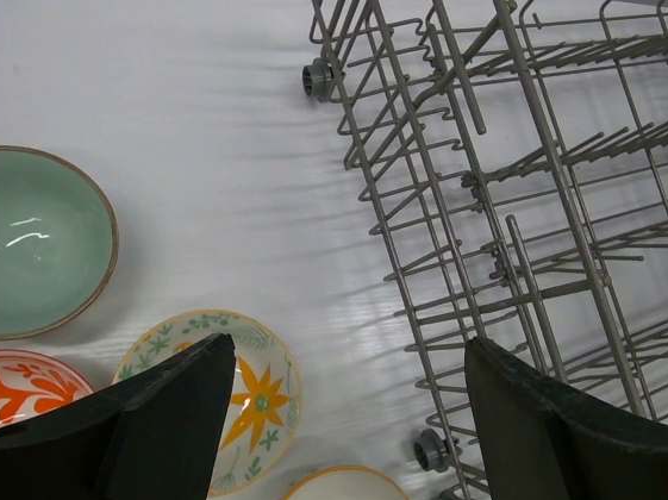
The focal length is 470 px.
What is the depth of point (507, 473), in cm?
10.4
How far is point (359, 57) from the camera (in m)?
0.429
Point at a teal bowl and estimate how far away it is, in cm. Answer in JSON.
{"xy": [51, 241], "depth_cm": 32.3}
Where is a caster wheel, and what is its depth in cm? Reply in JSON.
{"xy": [316, 74], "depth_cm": 38.5}
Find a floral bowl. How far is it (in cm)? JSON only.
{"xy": [27, 383], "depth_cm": 30.3}
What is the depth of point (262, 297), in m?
0.378
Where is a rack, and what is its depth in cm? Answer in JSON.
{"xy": [454, 104], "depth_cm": 41.8}
